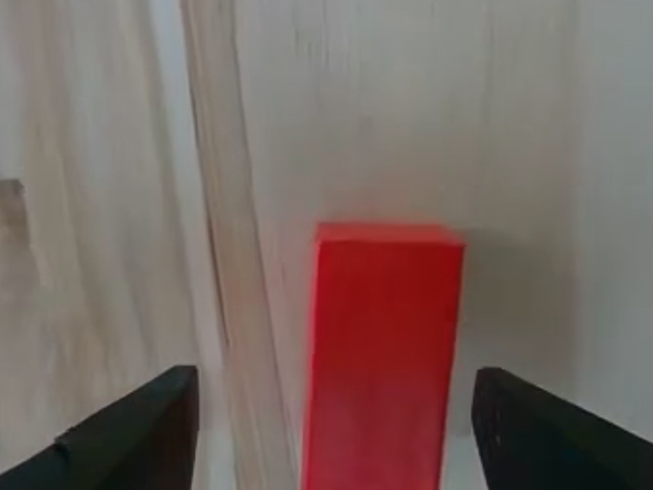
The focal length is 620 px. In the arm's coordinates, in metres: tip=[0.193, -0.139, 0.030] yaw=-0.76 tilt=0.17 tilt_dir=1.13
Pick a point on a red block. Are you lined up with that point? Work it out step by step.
Red block: pixel (387, 278)
Going straight down, the gripper lands at: (346, 370)
Gap right in the picture ≈ 0.008 m
Gap up in the picture ≈ 0.018 m
Picture right, in the arm's axes = (cos(yaw), sin(yaw)) = (cos(-0.76), sin(-0.76)) = (0.725, -0.689)
Picture up, in the arm's axes = (-sin(yaw), cos(yaw)) = (0.689, 0.725)
Move = gap right × picture right + gap up × picture up = 0.008 × (0.725, -0.689) + 0.018 × (0.689, 0.725) = (0.018, 0.008) m
New position = tip + move = (0.193, -0.139) + (0.018, 0.008) = (0.211, -0.131) m
Length of the move = √(0.018² + 0.008²) = 0.01970 m
Lined up (within 0.02 m)? 0.01970 < 0.02, so yes
